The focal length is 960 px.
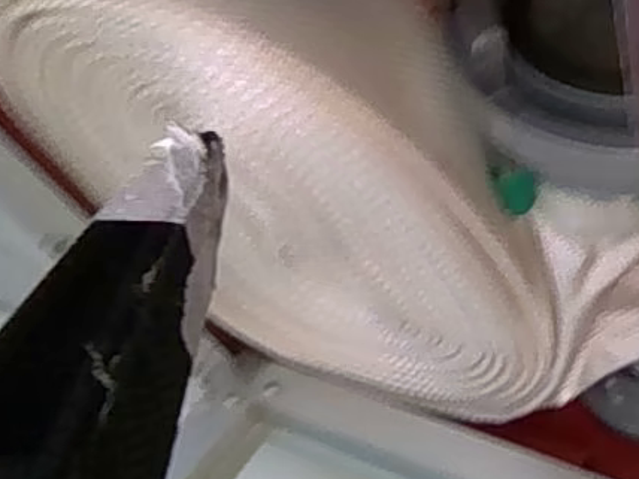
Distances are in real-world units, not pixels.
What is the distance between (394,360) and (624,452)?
4.74 inches

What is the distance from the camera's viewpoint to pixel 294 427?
0.48m

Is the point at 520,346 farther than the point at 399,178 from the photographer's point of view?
Yes

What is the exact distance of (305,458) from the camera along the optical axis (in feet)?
1.55

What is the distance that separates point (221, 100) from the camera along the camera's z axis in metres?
0.28

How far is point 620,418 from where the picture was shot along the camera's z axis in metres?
0.44

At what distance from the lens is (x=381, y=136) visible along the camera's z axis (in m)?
0.28

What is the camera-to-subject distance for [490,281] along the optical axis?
334 millimetres

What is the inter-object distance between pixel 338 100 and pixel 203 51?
1.51 inches

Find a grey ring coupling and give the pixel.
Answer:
(575, 93)

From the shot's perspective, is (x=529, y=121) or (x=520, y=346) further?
(x=520, y=346)

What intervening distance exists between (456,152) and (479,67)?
0.116 ft

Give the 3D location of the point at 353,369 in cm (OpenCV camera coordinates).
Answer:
(1.7, 6.0, 45.6)

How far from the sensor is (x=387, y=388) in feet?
1.49

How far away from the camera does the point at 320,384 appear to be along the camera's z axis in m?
0.47

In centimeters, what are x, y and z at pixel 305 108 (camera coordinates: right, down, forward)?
(-0.3, -3.6, 27.1)
